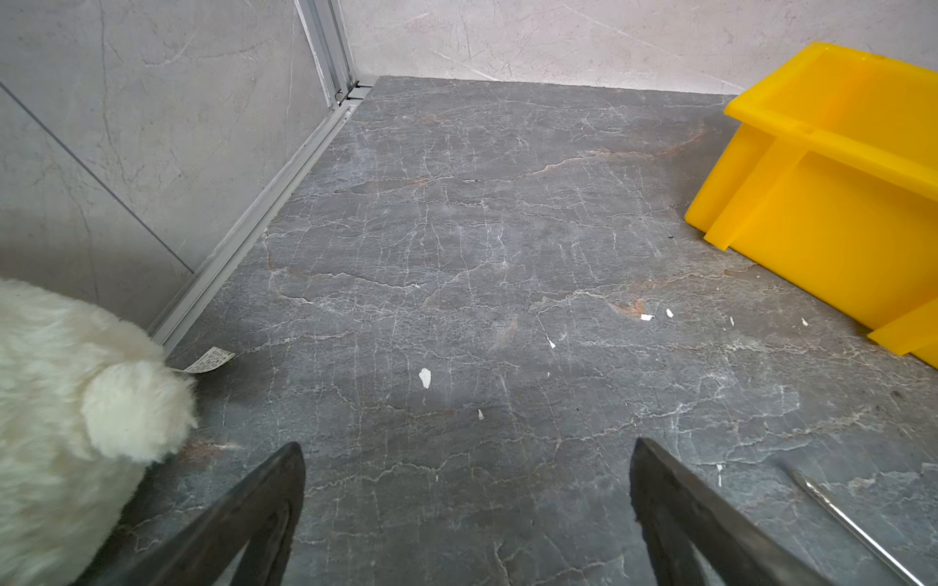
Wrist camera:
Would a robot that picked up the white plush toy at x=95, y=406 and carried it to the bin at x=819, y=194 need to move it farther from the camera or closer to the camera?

Farther

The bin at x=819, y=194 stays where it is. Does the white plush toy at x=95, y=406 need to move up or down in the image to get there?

Up

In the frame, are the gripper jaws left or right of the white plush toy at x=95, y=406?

Right

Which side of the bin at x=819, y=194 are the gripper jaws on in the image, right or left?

Left

